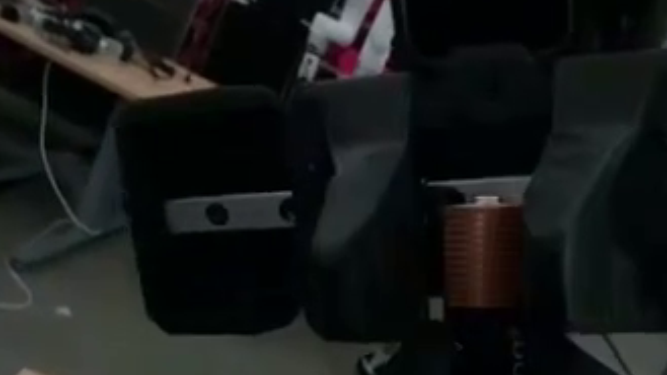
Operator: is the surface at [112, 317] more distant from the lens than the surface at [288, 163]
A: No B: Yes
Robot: B
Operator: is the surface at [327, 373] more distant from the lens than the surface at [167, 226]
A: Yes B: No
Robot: A
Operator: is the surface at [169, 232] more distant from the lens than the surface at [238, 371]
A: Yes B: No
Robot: B
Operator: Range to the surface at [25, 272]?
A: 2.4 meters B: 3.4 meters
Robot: A
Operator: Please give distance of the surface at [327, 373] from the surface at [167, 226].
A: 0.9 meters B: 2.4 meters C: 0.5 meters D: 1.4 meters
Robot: B
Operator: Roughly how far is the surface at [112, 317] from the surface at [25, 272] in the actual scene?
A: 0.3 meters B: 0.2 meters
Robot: A
